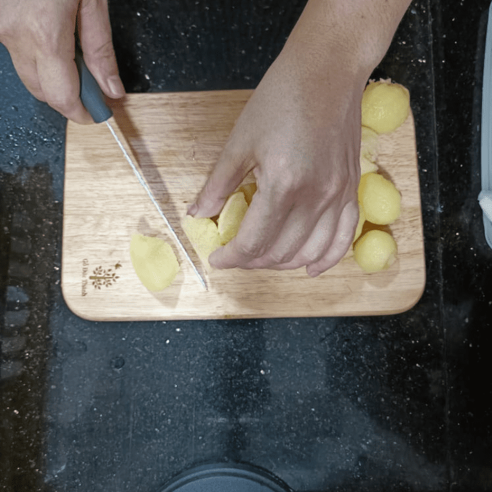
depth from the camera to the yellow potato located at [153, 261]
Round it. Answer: 57 centimeters.
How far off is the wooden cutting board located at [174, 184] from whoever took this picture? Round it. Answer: 59 centimeters.
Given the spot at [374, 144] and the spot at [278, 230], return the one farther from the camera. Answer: The spot at [374, 144].
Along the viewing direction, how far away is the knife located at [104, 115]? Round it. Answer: 53 centimeters.
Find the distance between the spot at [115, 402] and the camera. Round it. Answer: 60 centimeters.
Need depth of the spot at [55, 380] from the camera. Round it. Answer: 61 centimeters.
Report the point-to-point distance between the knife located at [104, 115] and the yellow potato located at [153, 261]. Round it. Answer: 11 centimeters.
